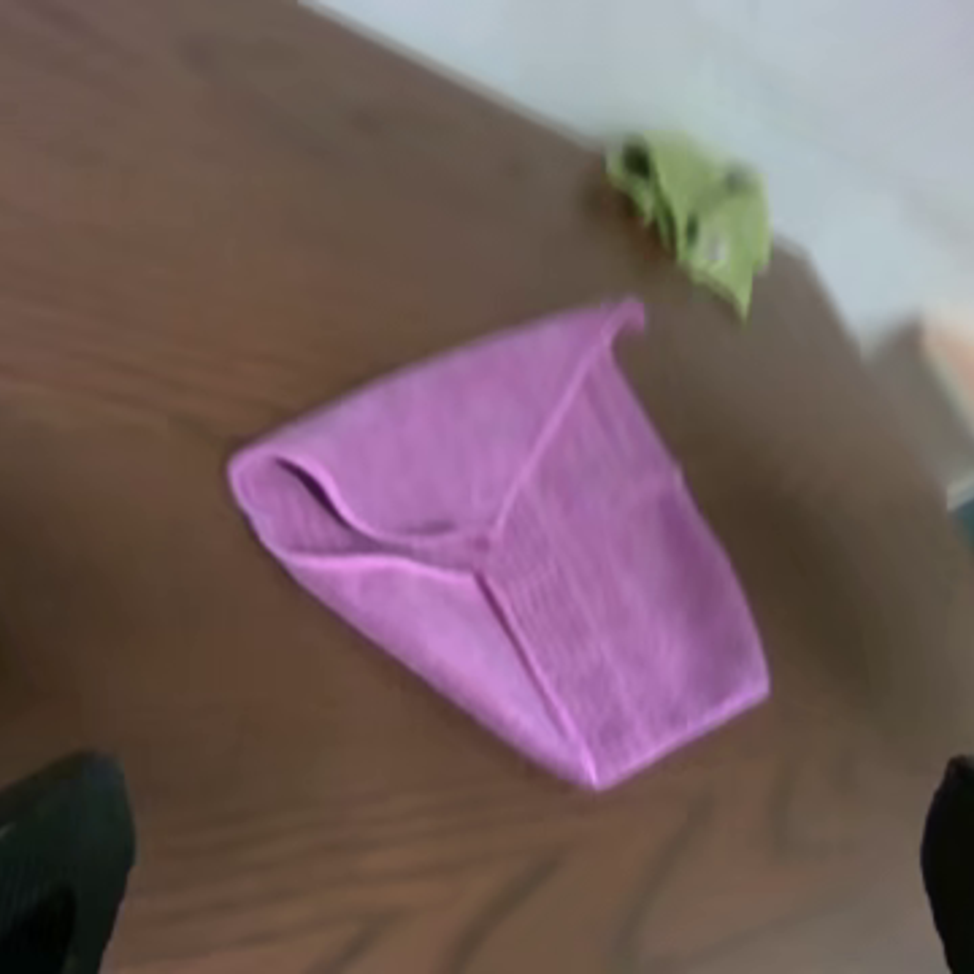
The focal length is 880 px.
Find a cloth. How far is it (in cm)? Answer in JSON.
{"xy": [469, 504], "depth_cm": 41.4}
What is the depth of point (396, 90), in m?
0.579
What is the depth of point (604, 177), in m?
0.747
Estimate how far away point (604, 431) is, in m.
0.529
